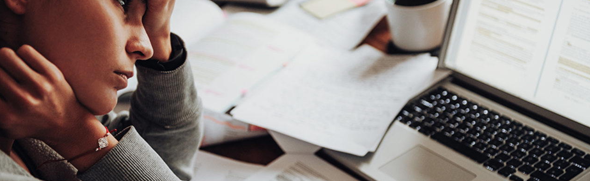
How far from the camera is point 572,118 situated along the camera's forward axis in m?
0.58

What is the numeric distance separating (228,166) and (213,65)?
248 millimetres

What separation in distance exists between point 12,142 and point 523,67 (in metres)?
0.59

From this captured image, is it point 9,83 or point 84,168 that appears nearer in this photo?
point 9,83

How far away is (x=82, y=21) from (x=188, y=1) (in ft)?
2.20

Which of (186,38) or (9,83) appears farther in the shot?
(186,38)

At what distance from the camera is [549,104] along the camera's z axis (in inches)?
23.5

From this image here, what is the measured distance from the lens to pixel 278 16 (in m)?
0.98

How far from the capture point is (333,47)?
88 cm

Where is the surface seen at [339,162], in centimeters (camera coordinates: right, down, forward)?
(6, 10, 62)

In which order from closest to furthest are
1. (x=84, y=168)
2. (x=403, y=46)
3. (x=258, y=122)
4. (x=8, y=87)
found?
(x=8, y=87) → (x=84, y=168) → (x=258, y=122) → (x=403, y=46)

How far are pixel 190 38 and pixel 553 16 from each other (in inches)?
24.6

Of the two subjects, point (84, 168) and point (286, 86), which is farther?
point (286, 86)

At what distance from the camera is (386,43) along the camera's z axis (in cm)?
88

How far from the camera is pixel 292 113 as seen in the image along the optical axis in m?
0.69

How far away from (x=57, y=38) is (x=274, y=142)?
397 mm

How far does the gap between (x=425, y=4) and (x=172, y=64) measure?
463 millimetres

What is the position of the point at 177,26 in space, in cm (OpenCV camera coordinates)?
(-23, -13, 90)

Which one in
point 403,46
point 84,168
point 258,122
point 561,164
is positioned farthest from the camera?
point 403,46

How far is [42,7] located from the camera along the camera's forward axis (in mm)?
313

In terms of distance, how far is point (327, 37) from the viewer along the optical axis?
911mm

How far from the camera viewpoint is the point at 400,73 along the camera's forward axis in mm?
755

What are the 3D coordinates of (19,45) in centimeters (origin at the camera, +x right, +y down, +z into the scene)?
(-20, -3, 33)
